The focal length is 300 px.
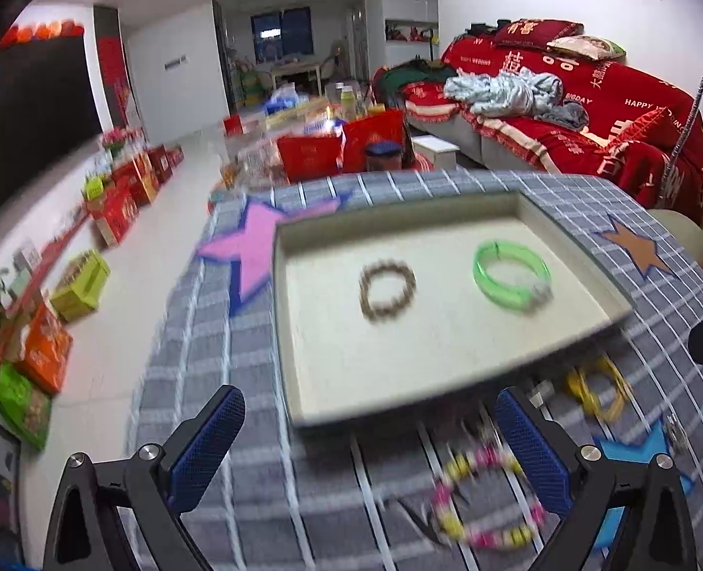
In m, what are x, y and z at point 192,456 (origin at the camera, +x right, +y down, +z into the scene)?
(-0.045, 0.046, 0.066)

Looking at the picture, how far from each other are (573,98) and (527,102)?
414 millimetres

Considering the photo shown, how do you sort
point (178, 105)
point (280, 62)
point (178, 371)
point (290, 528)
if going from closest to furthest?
point (290, 528), point (178, 371), point (178, 105), point (280, 62)

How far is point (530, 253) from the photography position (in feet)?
0.847

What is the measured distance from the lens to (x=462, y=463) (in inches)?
5.74

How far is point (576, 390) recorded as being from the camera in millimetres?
160

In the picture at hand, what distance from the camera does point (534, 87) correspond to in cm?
117.7

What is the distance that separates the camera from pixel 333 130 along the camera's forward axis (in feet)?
2.605

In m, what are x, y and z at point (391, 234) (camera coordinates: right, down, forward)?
(0.042, -0.054, 0.314)

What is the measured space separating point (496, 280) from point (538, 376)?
100 mm

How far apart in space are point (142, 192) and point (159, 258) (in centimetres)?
98.4

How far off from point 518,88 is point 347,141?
115.4 cm

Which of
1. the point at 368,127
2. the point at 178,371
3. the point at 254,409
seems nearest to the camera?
the point at 254,409

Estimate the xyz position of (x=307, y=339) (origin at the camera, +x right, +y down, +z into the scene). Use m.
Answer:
(-0.034, 0.041, 0.226)

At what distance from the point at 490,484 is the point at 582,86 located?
1.992m

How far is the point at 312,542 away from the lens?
0.121 metres

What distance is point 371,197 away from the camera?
0.393m

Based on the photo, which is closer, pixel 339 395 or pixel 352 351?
pixel 339 395

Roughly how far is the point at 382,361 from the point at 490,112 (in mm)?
1540

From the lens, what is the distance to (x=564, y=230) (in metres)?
0.258

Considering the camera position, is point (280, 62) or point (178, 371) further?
point (280, 62)

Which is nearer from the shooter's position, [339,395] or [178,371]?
[339,395]

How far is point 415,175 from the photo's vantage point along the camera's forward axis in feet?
1.389
